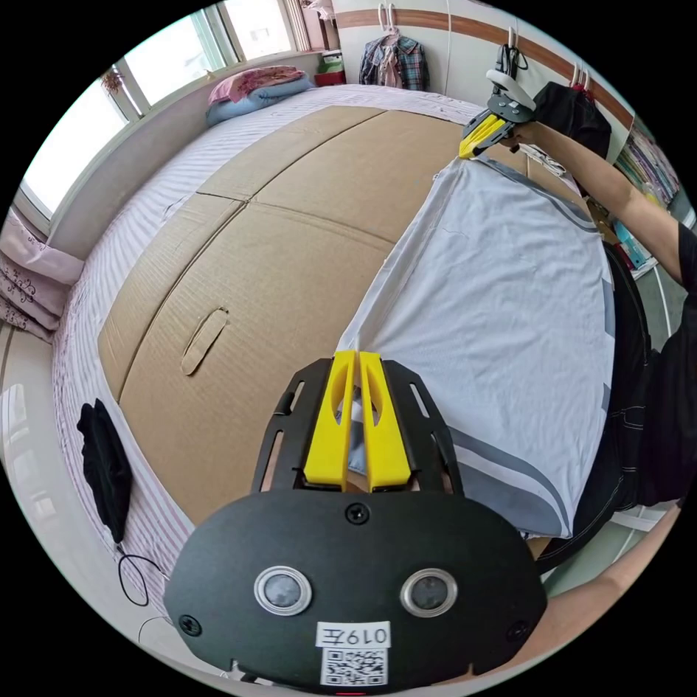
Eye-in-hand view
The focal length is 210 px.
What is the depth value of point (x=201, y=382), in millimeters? 274 millimeters
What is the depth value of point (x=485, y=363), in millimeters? 229 millimeters
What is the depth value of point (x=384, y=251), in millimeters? 292 millimeters
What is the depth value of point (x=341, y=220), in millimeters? 323 millimeters
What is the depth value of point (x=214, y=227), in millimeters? 371 millimeters
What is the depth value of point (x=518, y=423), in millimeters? 203 millimeters
